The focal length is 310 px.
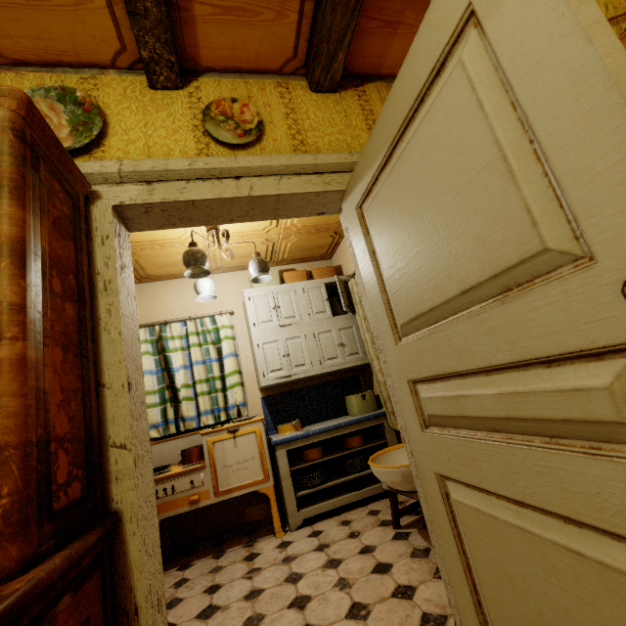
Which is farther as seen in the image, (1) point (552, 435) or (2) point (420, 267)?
(2) point (420, 267)

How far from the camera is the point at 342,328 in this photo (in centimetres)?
372

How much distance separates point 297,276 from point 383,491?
8.58 ft

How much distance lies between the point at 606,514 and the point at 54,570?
1.17 metres

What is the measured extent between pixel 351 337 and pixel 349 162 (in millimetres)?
2364

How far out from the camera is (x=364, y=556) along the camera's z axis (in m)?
2.21

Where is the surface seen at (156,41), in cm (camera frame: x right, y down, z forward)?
(-69, -120, 139)

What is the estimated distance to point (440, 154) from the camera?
93 centimetres

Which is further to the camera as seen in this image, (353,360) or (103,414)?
(353,360)

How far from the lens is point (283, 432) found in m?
3.39

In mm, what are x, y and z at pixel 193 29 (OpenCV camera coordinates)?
(-567, -1340, 1481)

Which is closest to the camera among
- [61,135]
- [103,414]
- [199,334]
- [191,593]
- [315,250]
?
[103,414]

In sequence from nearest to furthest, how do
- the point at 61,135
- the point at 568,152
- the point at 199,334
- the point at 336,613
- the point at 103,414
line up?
the point at 568,152, the point at 103,414, the point at 61,135, the point at 336,613, the point at 199,334

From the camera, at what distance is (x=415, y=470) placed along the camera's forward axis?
4.76 feet

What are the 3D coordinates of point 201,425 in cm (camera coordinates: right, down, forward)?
(-124, 126, 348)

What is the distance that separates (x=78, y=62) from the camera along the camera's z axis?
150cm

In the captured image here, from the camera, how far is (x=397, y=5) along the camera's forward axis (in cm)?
158

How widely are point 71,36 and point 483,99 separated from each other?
69.9 inches

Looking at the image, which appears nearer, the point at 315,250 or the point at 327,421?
the point at 327,421

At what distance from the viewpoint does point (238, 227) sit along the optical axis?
3174mm

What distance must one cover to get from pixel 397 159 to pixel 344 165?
0.54m

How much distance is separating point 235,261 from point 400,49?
2702mm

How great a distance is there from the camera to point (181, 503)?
2.77 metres
